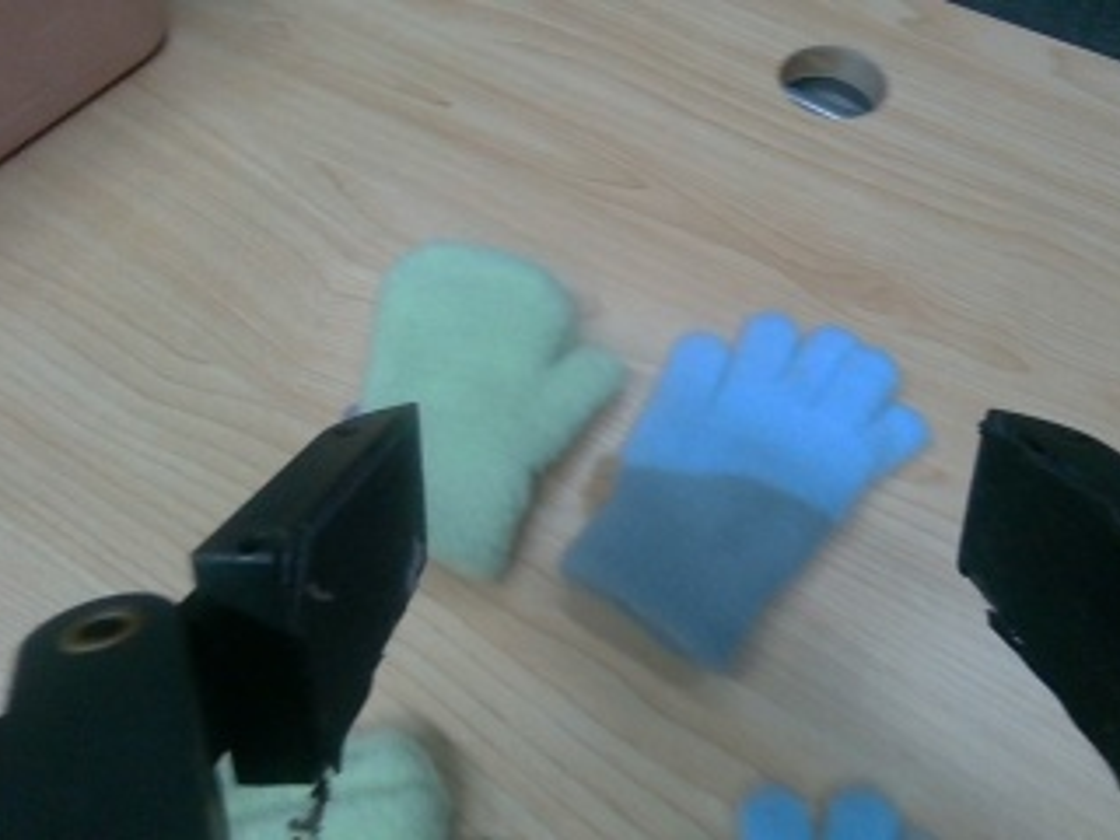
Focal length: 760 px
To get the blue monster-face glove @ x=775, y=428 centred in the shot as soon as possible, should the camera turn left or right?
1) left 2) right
2
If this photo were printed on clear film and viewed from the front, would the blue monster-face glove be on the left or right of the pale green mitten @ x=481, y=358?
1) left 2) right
2
